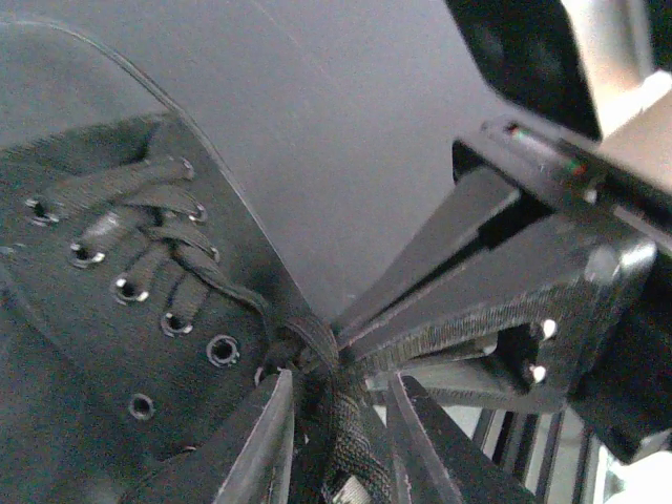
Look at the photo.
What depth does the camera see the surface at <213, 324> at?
4.7 inches
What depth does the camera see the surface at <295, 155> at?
9.0 inches
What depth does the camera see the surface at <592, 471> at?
10.2 inches
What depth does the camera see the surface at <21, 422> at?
5.1 inches
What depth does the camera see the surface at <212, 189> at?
6.0 inches
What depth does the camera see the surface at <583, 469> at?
10.1 inches
